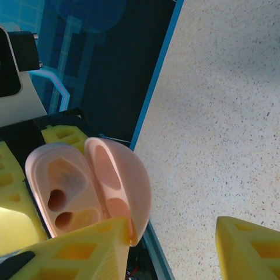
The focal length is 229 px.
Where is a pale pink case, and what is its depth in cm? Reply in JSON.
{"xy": [87, 186], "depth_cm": 9.6}
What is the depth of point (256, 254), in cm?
6.2
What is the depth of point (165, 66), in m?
0.58
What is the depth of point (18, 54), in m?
0.14
